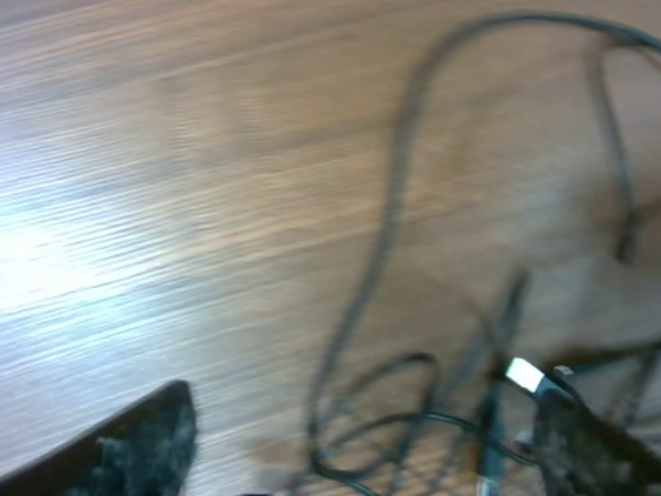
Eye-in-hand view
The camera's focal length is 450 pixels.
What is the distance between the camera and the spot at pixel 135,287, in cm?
23.8

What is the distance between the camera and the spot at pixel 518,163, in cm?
24.3

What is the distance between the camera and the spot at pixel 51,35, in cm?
24.4

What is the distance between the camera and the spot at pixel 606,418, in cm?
23.9

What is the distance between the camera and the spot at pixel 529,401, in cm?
23.8

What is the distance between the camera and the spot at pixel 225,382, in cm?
23.6

